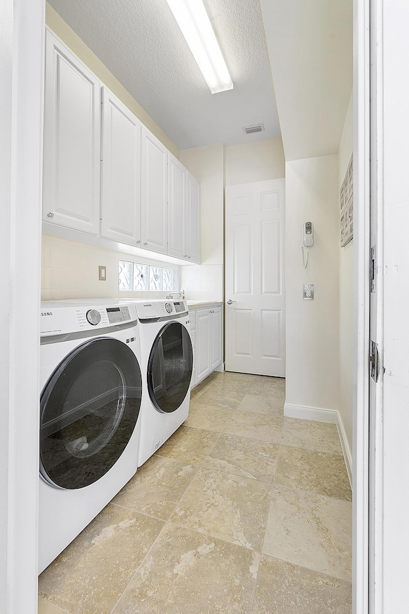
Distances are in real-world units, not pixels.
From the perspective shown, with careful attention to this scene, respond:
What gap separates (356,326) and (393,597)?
16.6 inches

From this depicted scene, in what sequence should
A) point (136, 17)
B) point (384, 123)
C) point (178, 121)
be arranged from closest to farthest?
point (384, 123) < point (136, 17) < point (178, 121)

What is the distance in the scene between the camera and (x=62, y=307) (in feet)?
3.43

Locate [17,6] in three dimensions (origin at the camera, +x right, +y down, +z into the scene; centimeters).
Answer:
(-43, -69, 63)

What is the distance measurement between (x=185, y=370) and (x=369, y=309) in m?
1.60

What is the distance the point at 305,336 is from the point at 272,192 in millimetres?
1976

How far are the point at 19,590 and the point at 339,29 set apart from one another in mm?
2087

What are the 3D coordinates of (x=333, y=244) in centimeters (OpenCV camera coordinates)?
(102, -50, 217)

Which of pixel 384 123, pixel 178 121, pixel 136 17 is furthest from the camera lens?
pixel 178 121

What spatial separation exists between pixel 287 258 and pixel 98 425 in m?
1.88

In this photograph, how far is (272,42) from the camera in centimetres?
119

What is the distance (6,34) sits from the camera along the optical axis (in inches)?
23.3

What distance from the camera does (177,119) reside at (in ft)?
10.3

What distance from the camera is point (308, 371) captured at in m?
2.28

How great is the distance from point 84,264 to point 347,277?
1882mm

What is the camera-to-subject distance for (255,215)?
11.3ft

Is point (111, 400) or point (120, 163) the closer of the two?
point (111, 400)

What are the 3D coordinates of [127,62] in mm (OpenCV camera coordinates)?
(-655, -2073, 2330)

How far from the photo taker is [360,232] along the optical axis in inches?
19.7

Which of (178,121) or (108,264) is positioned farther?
(178,121)

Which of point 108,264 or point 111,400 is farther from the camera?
point 108,264

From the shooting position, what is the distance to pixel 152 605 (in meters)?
0.89

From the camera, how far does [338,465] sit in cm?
163
